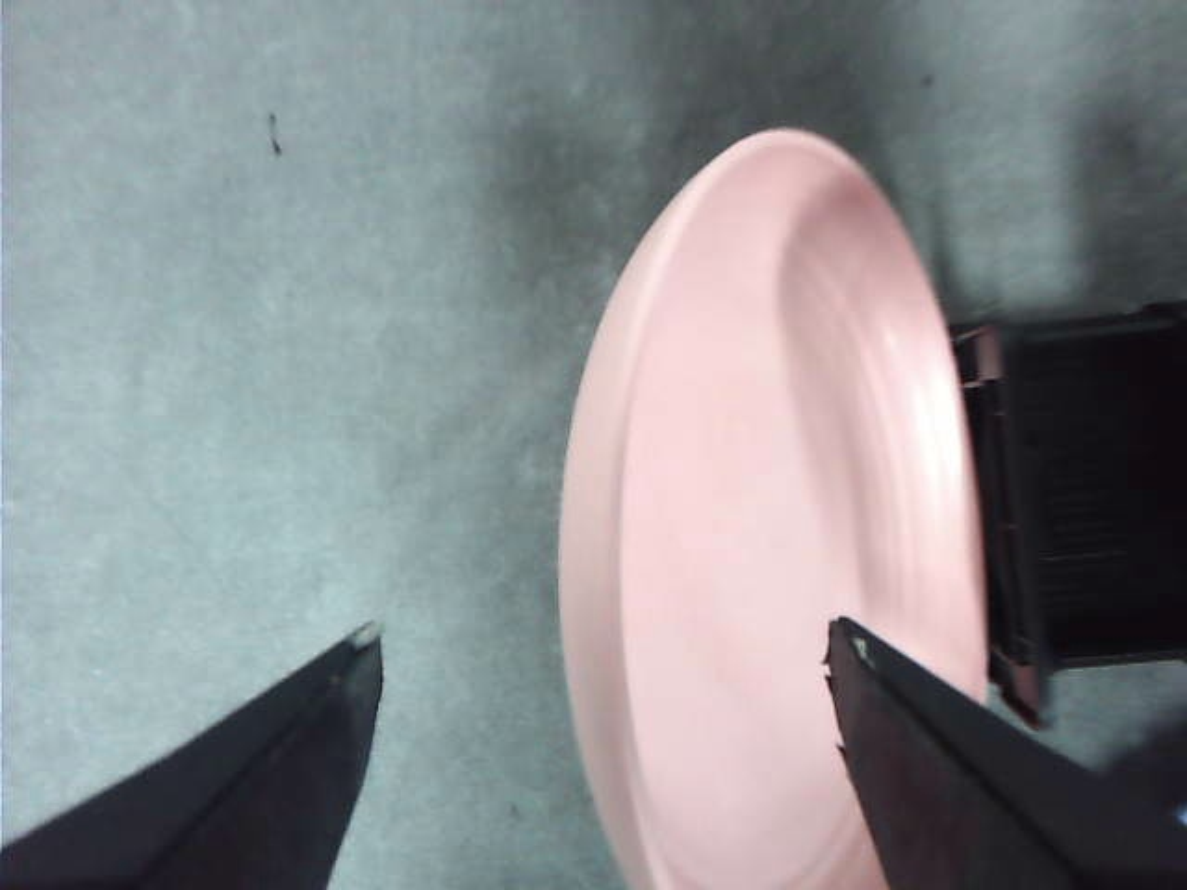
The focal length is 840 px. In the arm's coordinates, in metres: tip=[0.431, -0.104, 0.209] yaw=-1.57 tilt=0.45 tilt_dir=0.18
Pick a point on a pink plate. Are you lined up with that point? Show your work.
Pink plate: at (768, 473)
Going straight down, the gripper lands at: (622, 633)
Offset right in the picture ≈ 0.036 m
Offset up in the picture ≈ 0.031 m
Picture right, in the arm's axes = (cos(yaw), sin(yaw)) = (cos(-1.57), sin(-1.57)) = (0.001, -1.000)
Picture up, in the arm's axes = (-sin(yaw), cos(yaw)) = (1.000, 0.001)
Move = offset right * picture right + offset up * picture up = 0.036 * (0.001, -1.000) + 0.031 * (1.000, 0.001) = (0.031, -0.036) m
Goal = tip + move = (0.431, -0.104) + (0.031, -0.036) = (0.462, -0.140) m
Length of the move = sqrt(0.031^2 + (-0.036)^2) = 0.048 m
Lined up (within 0.02 m)? 0.048 >= 0.02, so no
